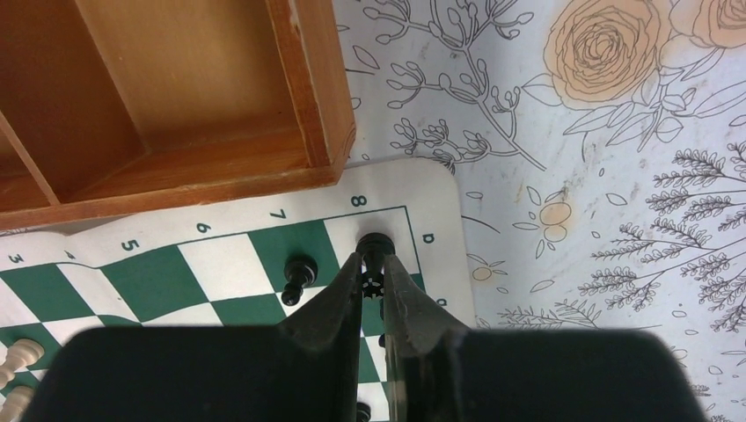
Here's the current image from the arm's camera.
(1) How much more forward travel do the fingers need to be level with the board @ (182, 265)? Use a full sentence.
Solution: The fingertips would come level with the board after a forward move of 1.8 centimeters.
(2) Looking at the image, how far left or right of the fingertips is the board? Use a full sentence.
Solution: The left/right displacement of the board relative to the tool tip is 9.5 centimeters left.
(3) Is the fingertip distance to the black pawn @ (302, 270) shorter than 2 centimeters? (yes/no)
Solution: no
